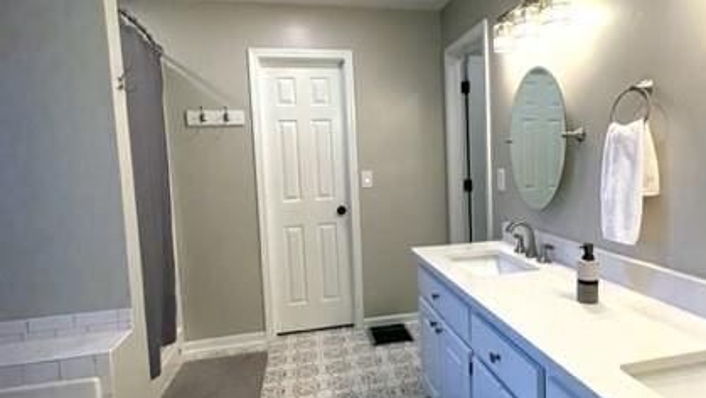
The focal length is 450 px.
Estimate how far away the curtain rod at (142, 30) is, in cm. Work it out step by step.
Edges: (118, 13), (163, 50)
True size ≈ 31.9 cm
Size in the image = √((163 − 118)² + (50 − 13)²) = 58 px
Distance = focal length × true size / size in the image = 450 × 31.9 / 58 = 247.5 cm
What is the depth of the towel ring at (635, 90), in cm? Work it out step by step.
Edges: (611, 105), (651, 105)
True size ≈ 13.3 cm
Size in the image = 651 − 611 = 40 px
Distance = focal length × true size / size in the image = 450 × 13.3 / 40 = 149.6 cm
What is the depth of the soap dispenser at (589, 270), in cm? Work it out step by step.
Edges: (587, 242), (587, 305)
True size ≈ 21.0 cm
Size in the image = 305 − 242 = 63 px
Distance = focal length × true size / size in the image = 450 × 21.0 / 63 = 150.0 cm
